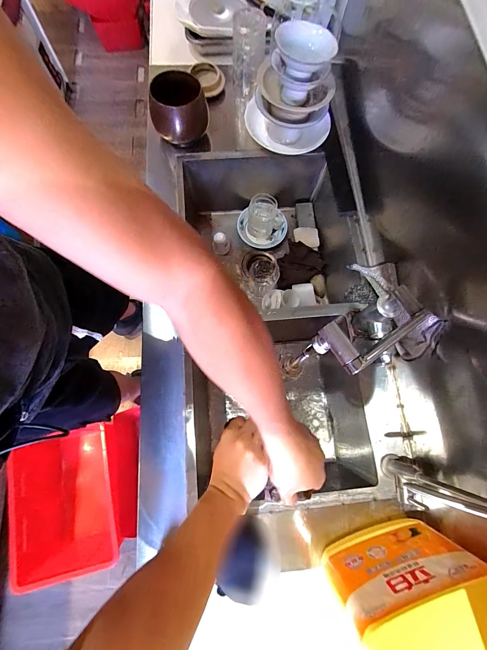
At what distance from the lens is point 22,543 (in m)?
1.122

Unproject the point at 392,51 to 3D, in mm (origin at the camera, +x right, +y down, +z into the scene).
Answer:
(389, -714, 745)

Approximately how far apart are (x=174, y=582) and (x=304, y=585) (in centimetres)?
39.3

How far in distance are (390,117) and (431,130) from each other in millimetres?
98

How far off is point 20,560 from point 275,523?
3.966 ft

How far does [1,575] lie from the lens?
3.447 feet

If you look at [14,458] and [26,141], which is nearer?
[26,141]

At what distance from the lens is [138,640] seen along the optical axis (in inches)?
9.63

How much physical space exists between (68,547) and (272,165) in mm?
1603

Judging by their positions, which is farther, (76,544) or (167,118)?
(76,544)

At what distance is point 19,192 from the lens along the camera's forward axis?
17.7 cm

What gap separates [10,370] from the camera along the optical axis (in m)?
0.289

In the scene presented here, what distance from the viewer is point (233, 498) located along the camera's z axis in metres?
0.389

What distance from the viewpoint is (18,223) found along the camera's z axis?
194mm

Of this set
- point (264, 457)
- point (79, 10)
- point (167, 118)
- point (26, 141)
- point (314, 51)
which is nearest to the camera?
point (26, 141)

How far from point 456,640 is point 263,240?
833 mm

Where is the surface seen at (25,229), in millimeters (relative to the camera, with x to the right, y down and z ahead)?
(-153, -67, 199)

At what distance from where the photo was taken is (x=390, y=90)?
687mm

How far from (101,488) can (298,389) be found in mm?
1106

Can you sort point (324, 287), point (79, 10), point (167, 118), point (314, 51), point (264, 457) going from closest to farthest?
point (264, 457) < point (314, 51) < point (167, 118) < point (324, 287) < point (79, 10)

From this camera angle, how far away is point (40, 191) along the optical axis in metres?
0.180

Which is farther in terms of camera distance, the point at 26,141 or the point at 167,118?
the point at 167,118

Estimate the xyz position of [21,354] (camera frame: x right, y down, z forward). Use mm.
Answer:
(-231, 30, 296)
